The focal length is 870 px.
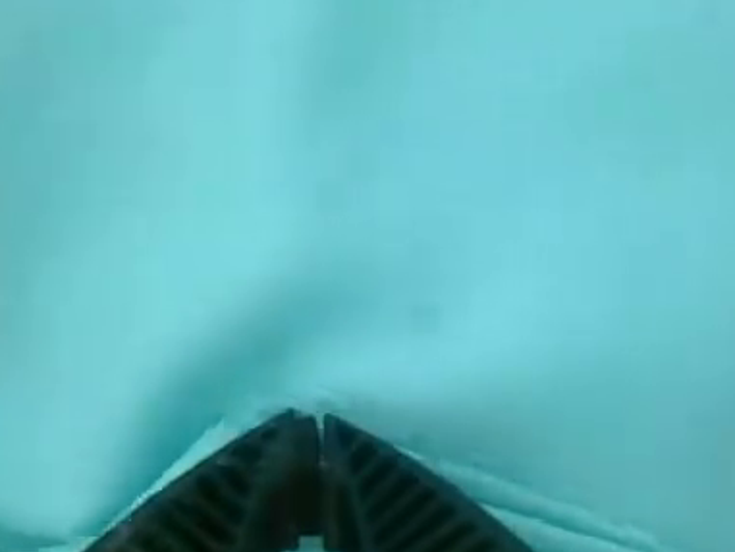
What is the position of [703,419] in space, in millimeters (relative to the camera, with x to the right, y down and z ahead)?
(48, 21, 124)

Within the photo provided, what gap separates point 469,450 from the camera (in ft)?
0.419

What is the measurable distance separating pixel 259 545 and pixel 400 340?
0.034 meters

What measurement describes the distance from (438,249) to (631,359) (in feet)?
0.103

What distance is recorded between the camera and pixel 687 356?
122mm

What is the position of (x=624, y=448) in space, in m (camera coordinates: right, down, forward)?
(0.037, 0.025, 0.126)

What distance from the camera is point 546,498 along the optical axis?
0.130 meters

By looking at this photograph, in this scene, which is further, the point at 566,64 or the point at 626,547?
the point at 626,547

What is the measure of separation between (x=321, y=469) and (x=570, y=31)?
66 millimetres

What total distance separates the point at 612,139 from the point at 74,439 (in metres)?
0.088

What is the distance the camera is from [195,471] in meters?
0.113

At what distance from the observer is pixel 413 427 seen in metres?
0.127

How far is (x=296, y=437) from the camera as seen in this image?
12.1cm

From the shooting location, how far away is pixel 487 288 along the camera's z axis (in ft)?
0.395

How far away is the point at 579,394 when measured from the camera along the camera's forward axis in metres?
0.124

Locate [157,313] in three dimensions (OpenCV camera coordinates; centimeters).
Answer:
(-3.0, 0.5, 12.5)

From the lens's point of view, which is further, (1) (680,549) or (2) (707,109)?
(1) (680,549)

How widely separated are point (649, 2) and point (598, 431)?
0.058m

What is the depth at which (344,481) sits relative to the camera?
0.113m
